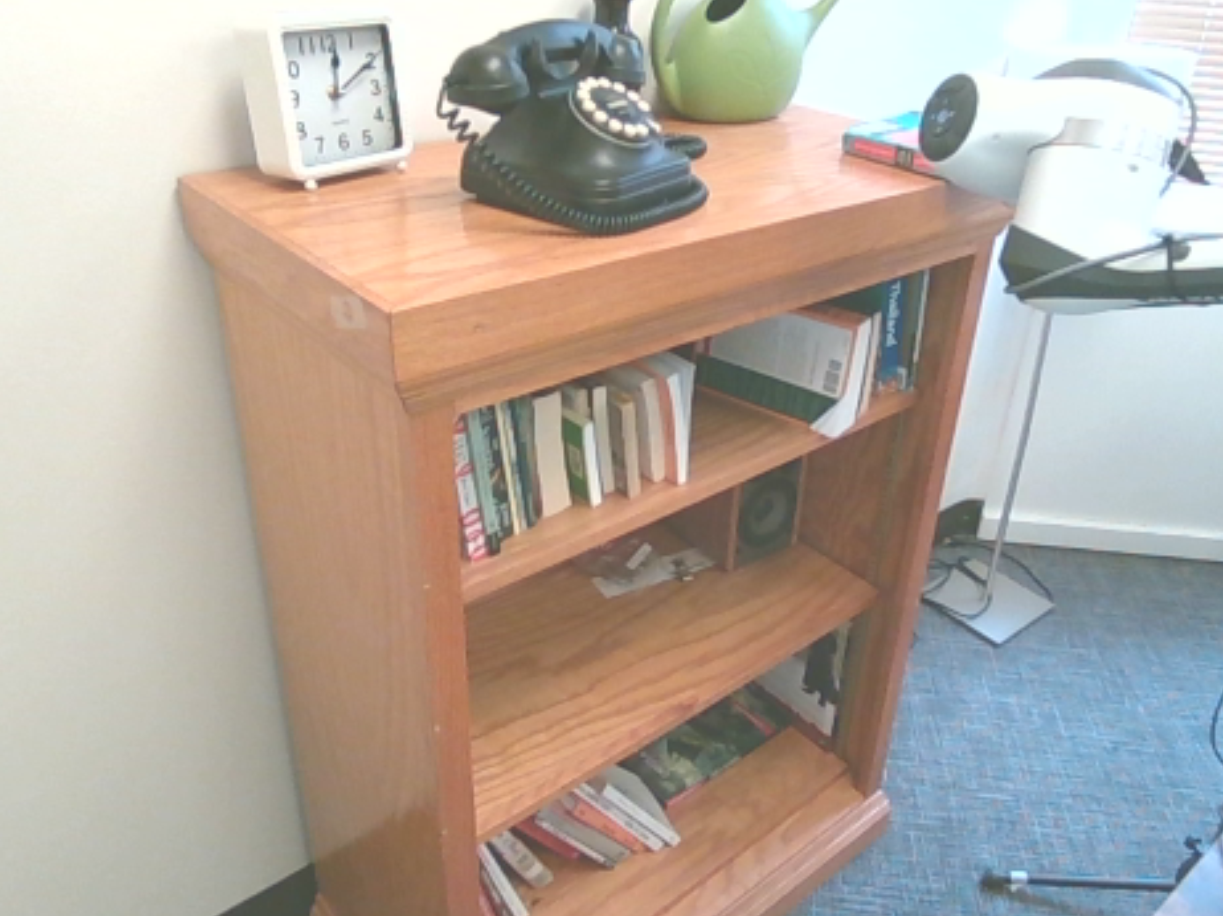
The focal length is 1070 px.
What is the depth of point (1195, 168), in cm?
96.6
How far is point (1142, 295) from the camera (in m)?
0.729
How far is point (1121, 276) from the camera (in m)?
0.731
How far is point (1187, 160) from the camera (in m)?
0.955
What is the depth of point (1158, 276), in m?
0.712
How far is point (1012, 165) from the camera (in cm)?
81.1
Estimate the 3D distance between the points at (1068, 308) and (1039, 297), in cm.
2.2
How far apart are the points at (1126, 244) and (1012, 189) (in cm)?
12.5
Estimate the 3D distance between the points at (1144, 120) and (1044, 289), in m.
0.131
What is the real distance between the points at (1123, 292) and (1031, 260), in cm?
6.6
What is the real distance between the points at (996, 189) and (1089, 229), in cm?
11.0
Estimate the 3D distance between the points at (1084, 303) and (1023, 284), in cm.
4.4
